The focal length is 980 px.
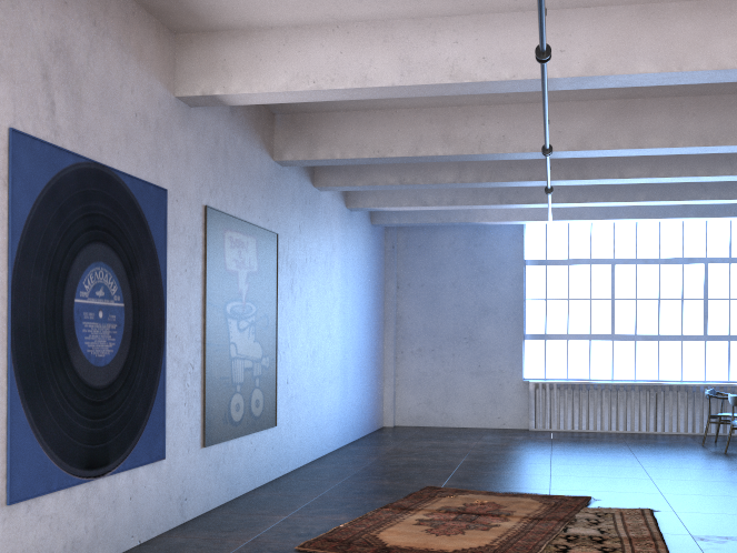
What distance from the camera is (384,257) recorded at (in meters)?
17.6

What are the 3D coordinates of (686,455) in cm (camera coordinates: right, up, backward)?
(431, -244, -1335)

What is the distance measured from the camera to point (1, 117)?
5.45 m

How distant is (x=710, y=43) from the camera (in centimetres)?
722

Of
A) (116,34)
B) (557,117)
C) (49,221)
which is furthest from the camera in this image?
(557,117)

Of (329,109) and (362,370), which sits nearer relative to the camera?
(329,109)

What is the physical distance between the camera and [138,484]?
7.12m

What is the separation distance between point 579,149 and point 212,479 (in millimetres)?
4912

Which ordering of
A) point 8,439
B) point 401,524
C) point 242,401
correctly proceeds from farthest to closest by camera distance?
point 242,401
point 401,524
point 8,439

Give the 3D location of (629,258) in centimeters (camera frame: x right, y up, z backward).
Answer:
(452, 31, -1726)

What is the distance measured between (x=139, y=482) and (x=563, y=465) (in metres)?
6.49

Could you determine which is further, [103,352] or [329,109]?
[329,109]

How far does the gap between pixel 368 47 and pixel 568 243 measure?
10.5 metres

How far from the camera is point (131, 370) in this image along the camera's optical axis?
7.02m

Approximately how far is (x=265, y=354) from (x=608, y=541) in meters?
4.29

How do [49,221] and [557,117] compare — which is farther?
[557,117]

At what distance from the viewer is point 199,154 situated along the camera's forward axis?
8494 mm

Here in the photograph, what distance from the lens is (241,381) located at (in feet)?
31.2

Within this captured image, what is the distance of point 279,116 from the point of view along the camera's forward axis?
35.3 feet

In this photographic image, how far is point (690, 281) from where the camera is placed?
1705 centimetres

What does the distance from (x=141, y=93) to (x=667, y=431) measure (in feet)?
39.8

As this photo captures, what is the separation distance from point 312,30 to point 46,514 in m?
4.17

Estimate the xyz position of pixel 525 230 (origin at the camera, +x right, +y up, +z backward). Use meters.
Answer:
(2.77, 0.81, -17.62)
